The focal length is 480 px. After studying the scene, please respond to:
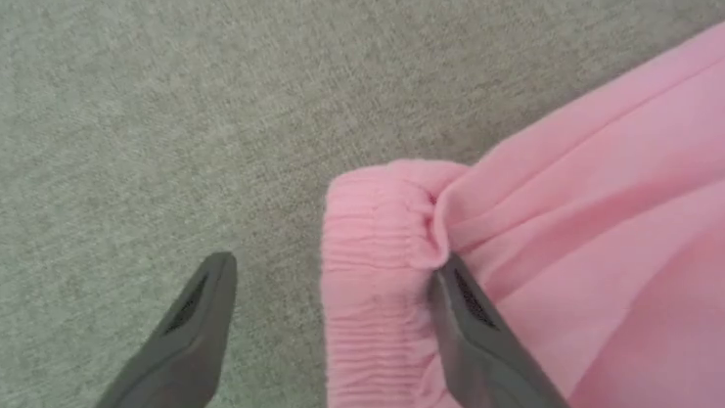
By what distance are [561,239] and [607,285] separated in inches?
0.52

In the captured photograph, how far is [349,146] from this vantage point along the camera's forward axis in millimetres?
122

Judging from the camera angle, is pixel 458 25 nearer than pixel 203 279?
No

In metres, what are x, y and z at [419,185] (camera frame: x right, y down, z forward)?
(0.013, -0.004, 0.111)

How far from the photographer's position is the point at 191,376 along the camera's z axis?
7.9 cm

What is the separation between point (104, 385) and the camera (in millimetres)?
111

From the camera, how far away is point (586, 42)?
0.13 m

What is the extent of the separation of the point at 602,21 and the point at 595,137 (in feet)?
0.12

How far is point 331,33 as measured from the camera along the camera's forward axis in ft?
0.43

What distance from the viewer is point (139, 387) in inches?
2.77

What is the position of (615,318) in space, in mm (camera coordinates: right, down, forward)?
(53, 24, 103)

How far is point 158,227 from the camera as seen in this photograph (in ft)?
0.39

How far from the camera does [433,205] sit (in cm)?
10.9

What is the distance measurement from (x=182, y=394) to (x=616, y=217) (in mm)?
93

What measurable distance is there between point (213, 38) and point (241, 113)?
26mm

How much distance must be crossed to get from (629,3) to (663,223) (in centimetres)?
6.2

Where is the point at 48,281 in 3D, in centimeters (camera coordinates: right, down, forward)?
(-7.8, 1.9, 11.8)

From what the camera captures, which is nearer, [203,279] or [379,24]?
[203,279]

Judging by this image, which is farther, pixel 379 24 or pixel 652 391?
pixel 379 24

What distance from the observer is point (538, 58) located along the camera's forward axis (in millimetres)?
125
